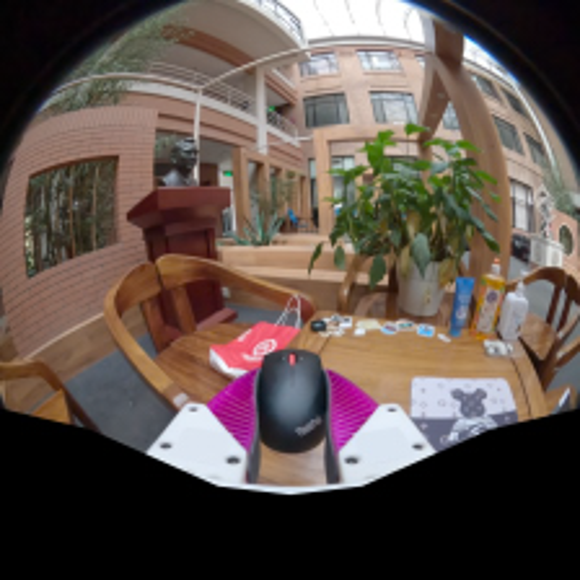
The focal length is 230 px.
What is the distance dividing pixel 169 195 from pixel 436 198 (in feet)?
4.572

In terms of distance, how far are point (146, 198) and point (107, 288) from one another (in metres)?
0.887

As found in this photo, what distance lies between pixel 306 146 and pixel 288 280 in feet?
25.383

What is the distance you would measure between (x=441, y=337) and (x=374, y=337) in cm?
19.2

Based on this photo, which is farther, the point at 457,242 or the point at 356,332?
the point at 457,242

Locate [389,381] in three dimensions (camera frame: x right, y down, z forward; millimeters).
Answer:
(189, 176, 377)

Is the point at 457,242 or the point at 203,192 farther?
the point at 203,192

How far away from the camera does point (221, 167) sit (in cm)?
653.7

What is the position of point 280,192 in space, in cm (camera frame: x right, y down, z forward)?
(-26.9, -274.9, 606.5)

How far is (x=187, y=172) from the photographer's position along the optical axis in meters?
1.320

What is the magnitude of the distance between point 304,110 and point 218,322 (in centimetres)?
817.8

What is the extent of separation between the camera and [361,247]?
98.8 centimetres

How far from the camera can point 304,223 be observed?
23.572 feet

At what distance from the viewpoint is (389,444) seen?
72 millimetres

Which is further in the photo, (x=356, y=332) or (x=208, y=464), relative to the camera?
(x=356, y=332)

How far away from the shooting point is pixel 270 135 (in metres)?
6.049

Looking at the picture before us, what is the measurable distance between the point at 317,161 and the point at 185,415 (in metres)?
5.008

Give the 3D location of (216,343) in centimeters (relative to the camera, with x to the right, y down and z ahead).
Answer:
(-30.4, 22.0, 87.9)

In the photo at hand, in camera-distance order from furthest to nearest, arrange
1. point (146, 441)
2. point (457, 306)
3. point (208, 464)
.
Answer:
point (146, 441) > point (457, 306) > point (208, 464)

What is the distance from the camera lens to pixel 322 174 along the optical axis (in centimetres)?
429.5

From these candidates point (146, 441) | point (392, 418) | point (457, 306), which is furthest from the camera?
point (146, 441)

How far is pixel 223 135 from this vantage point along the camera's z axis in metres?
4.638

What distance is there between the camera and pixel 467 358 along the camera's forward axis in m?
0.386
